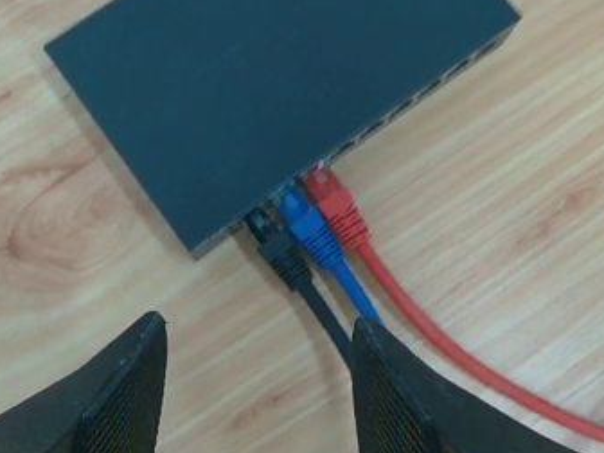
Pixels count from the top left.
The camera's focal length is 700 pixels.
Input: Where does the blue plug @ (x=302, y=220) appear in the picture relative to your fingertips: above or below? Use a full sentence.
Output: In the picture, the blue plug @ (x=302, y=220) is above the fingertips.
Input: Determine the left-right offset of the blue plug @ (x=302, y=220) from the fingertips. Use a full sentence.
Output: The lateral move that lines the hand up with the blue plug @ (x=302, y=220) is 1.6cm right.
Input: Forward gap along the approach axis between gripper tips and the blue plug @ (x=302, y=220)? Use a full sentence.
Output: The axial distance from the jaws to the blue plug @ (x=302, y=220) is 9.9cm.
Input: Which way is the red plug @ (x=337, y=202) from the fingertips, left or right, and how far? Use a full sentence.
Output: The TCP must translate sideways to align with the red plug @ (x=337, y=202), by 2.9cm right.
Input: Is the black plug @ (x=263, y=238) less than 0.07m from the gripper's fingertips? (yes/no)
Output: no
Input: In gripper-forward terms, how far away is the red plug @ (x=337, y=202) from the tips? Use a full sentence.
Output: Along where the gripper points, the separation between its tips and the red plug @ (x=337, y=202) is 10.4cm.
